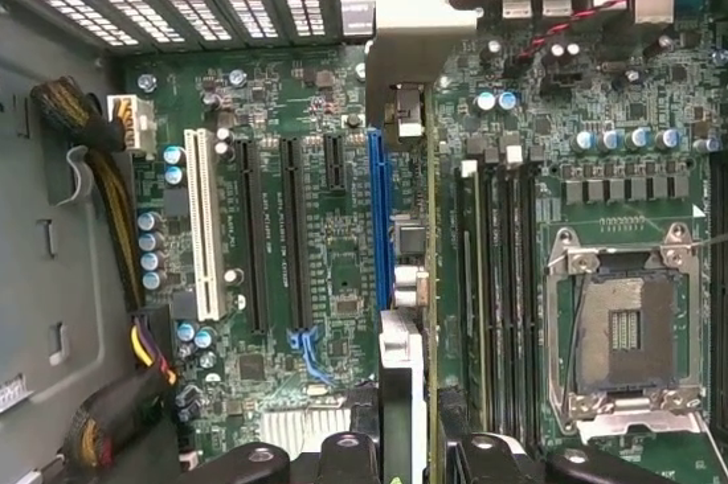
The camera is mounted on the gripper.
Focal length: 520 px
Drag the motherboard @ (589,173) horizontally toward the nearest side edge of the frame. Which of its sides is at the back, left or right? Left.
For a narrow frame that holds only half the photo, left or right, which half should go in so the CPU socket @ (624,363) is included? Right.
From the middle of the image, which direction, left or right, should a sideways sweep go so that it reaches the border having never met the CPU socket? Left.
